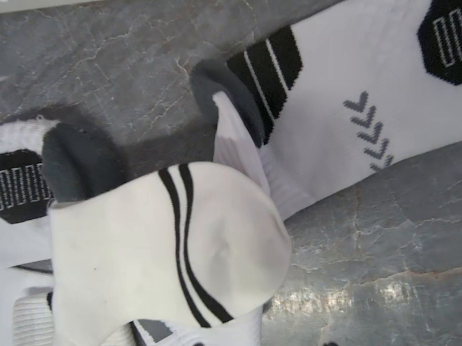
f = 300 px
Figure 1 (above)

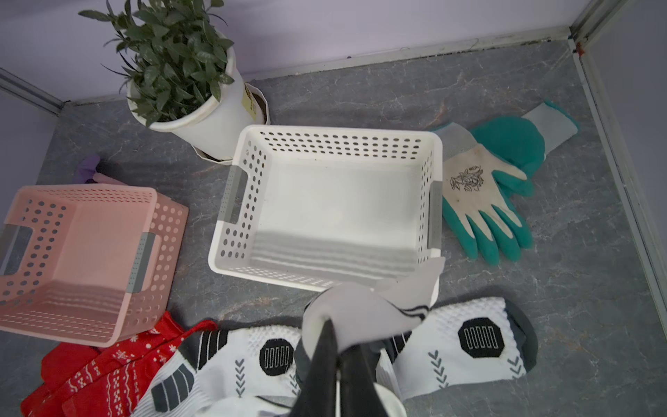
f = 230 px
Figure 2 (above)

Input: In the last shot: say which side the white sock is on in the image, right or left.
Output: right
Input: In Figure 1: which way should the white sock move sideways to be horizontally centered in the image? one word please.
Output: right
